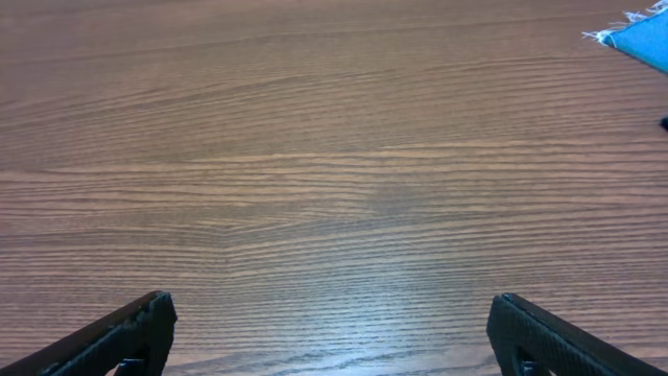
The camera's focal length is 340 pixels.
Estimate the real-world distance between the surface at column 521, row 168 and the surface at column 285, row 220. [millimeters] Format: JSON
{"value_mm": 189}
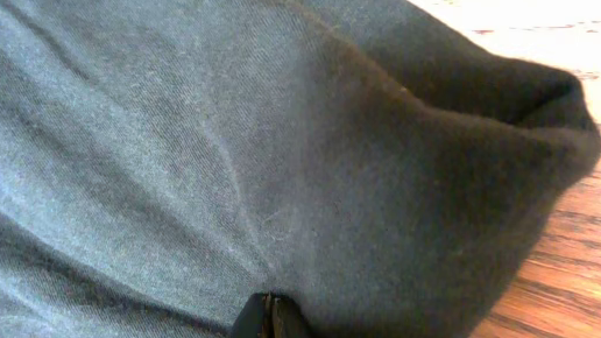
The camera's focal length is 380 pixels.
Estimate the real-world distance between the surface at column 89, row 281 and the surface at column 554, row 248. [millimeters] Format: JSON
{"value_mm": 116}
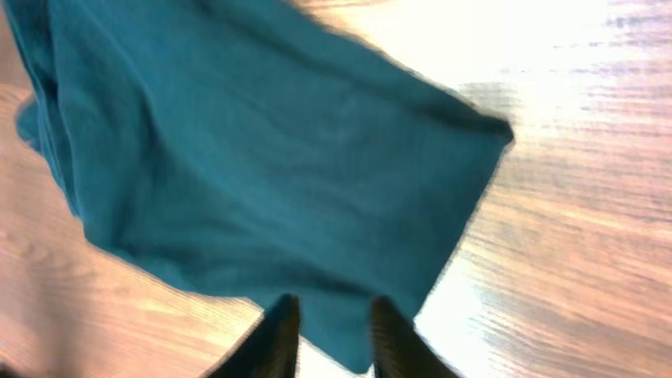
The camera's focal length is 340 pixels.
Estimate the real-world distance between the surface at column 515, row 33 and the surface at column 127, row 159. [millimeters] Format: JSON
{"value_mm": 266}
